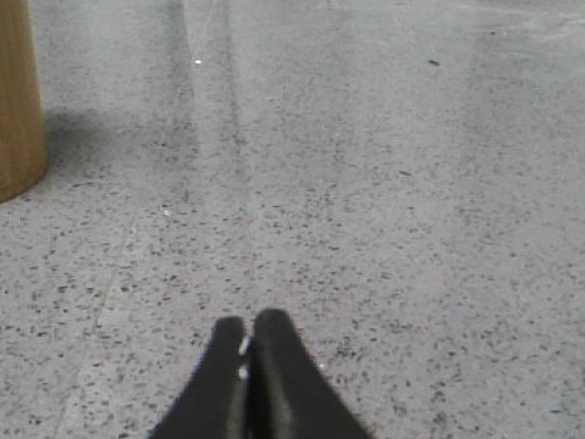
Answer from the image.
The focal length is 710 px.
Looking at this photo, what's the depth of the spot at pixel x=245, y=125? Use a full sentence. The spot at pixel x=245, y=125 has a depth from the camera of 384 mm.
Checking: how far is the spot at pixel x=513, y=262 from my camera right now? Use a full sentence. The depth of the spot at pixel x=513, y=262 is 281 mm.
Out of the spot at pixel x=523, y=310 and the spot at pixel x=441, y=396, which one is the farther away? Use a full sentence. Seen from the camera, of the spot at pixel x=523, y=310 and the spot at pixel x=441, y=396 the further one is the spot at pixel x=523, y=310.
